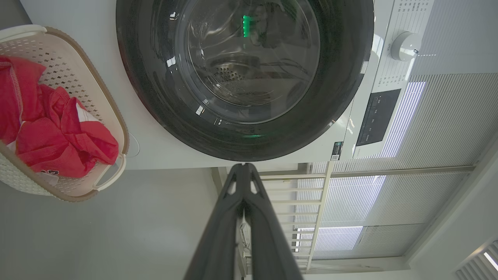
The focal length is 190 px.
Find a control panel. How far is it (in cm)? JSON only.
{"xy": [377, 116], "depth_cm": 49.0}
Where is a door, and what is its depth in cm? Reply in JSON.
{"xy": [155, 97], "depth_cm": 41.6}
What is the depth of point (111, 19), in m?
0.36
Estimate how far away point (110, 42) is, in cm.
38.7
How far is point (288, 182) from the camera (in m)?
2.04
